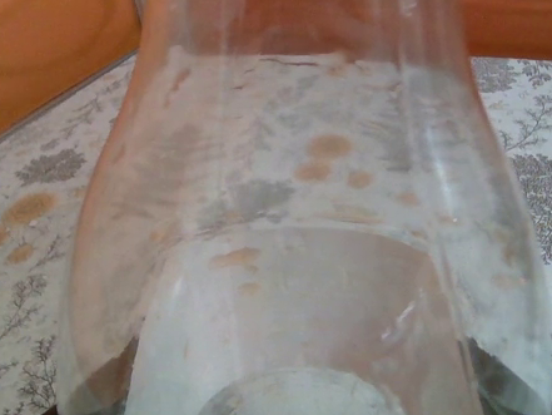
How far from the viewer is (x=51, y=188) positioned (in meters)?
0.42

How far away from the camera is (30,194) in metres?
0.41

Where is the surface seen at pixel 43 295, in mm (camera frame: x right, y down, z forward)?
(-149, 56, 320)

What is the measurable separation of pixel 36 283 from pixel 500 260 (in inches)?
11.62

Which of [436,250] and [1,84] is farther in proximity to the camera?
[1,84]

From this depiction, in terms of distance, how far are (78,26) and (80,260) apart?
0.41 metres

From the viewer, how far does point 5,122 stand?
55.8 centimetres

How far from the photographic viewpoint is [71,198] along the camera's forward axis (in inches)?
15.78

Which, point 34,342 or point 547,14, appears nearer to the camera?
point 34,342

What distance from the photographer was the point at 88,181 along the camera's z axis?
41.7 centimetres

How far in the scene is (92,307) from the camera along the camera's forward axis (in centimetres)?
30.4

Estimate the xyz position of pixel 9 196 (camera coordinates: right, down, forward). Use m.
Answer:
(-0.225, -0.010, 0.417)

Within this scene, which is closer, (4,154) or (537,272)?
(537,272)

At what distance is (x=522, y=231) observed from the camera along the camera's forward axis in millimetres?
306

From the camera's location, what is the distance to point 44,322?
0.30 meters

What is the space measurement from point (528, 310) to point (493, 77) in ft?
0.97

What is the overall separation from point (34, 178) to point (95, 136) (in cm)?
7.6

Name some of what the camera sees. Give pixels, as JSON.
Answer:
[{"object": "clear bottle", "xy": [306, 255]}]
